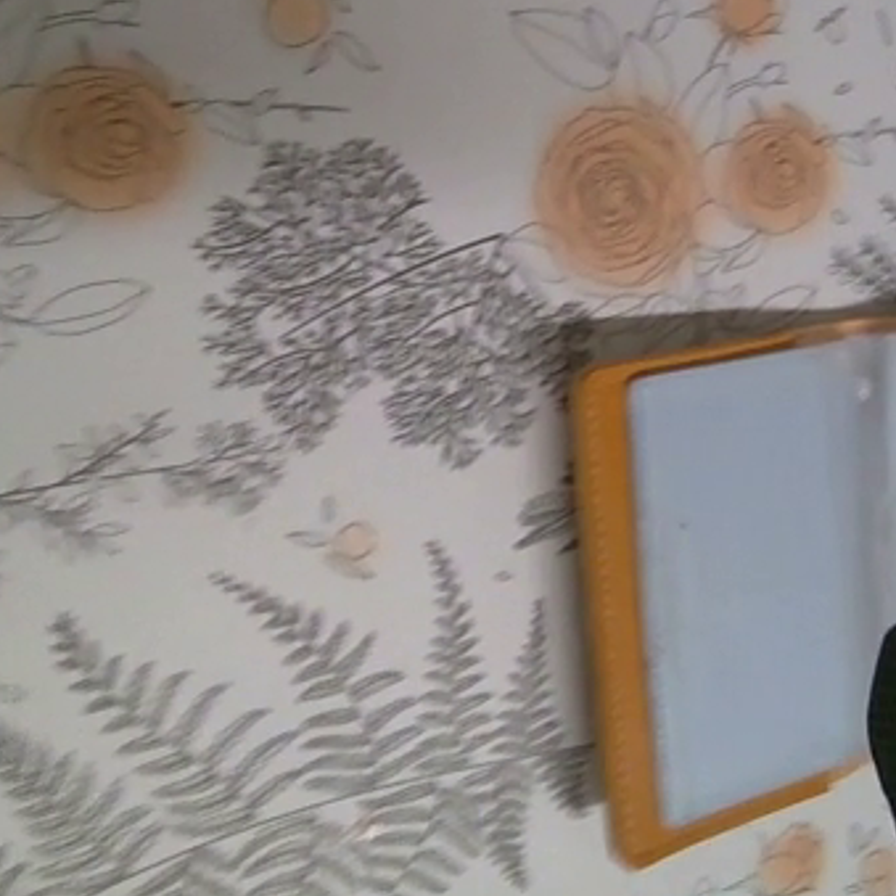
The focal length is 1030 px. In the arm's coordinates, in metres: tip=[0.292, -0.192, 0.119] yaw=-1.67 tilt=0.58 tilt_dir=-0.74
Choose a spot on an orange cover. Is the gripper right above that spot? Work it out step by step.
Orange cover: at (643, 839)
Spot straight below the gripper: (211, 486)
Offset right in the picture ≈ 0.085 m
Offset up in the picture ≈ -0.077 m
Picture right, in the arm's axes = (cos(yaw), sin(yaw)) = (cos(-1.67), sin(-1.67)) = (-0.099, -0.995)
Picture up, in the arm's axes = (-sin(yaw), cos(yaw)) = (0.995, -0.099)
Move = offset right × picture right + offset up × picture up = 0.085 × (-0.099, -0.995) + (-0.077) × (0.995, -0.099) = (-0.085, -0.077) m
New position = tip + move = (0.292, -0.192) + (-0.085, -0.077) = (0.207, -0.269) m
Distance to move = √((-0.085)² + (-0.077)²) = 0.115 m
Lined up (within 0.02 m)? 0.115 ≥ 0.02, so no
